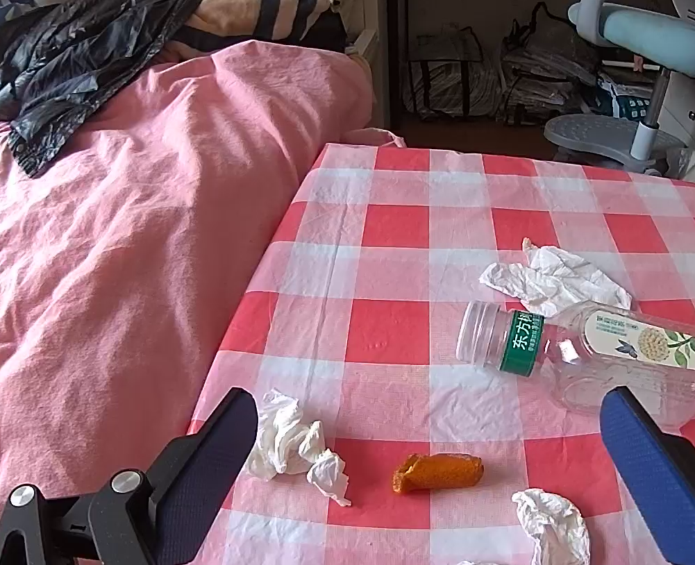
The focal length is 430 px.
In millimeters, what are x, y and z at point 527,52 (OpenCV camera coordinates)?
(586, -797, 1219)

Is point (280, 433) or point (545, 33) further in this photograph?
point (545, 33)

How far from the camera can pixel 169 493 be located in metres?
0.07

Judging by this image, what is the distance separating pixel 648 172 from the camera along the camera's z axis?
0.77 m

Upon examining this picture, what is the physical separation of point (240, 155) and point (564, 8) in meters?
1.45

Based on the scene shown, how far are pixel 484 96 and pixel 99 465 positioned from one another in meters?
1.41

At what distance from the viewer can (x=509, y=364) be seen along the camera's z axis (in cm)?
23.3

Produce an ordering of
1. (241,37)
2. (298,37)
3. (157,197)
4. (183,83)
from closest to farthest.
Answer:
(157,197) → (183,83) → (241,37) → (298,37)

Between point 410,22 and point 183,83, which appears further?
point 410,22

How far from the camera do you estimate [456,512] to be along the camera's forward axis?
0.21m

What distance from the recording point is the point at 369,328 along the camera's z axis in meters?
0.30

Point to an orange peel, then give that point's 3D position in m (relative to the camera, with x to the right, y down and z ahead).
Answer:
(437, 472), at (0.044, 0.101, 0.208)

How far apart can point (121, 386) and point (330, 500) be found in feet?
0.50

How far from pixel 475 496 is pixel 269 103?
44.7cm

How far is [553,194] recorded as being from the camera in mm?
378

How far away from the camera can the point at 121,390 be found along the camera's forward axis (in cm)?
24.8

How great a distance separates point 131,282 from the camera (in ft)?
0.98

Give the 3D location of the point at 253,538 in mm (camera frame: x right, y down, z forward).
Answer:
(-59, 143, 207)
